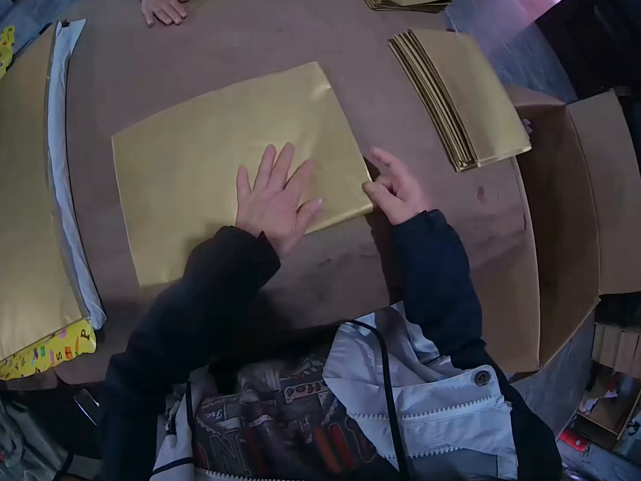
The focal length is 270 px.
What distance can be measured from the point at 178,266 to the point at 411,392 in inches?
12.54

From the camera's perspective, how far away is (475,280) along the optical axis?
53.0cm

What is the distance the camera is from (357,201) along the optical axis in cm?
35.7

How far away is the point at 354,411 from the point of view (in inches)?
6.75

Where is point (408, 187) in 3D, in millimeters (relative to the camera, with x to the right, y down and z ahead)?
(105, -62, 304)

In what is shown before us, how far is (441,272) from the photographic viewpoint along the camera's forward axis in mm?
300

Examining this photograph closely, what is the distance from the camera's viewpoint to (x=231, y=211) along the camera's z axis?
34.4 centimetres

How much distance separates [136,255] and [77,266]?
0.343 ft

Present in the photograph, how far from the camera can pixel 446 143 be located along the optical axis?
38.3 centimetres

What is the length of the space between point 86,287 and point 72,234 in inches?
3.38

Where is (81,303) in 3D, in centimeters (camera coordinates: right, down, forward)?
(-33.4, 8.9, 26.2)

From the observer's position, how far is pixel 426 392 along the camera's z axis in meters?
0.180

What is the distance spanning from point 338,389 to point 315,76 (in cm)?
39.9

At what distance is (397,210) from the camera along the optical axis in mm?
316

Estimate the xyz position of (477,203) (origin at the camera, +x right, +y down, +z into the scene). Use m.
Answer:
(0.270, -0.063, 0.405)

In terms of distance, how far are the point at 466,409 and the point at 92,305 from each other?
46.3 cm

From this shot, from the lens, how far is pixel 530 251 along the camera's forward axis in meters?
0.432
